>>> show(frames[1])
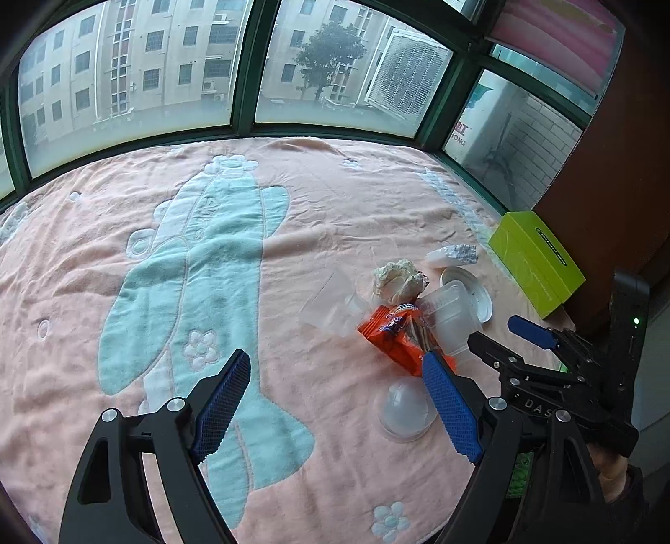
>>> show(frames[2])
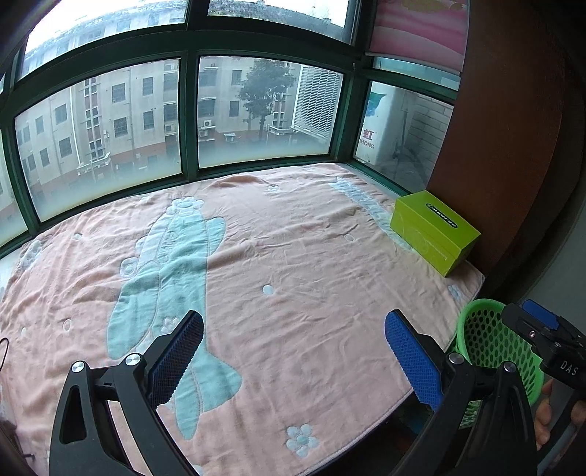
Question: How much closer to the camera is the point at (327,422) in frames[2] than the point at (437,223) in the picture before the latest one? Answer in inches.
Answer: 9.4 in.

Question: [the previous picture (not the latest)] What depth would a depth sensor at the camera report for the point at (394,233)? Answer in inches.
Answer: 15.5 in.

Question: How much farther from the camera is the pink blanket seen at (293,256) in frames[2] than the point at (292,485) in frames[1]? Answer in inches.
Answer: 10.7 in.

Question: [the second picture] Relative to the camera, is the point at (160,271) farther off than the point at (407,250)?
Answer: No.

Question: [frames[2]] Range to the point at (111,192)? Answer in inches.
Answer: 20.3 in.

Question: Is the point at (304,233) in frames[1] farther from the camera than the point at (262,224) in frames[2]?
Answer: No.

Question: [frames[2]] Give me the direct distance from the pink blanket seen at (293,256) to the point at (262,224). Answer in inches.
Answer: 4.7 in.

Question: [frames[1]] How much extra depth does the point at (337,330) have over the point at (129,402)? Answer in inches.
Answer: 4.2 in.

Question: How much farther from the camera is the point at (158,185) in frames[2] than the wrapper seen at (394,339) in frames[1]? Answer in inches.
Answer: 14.4 in.

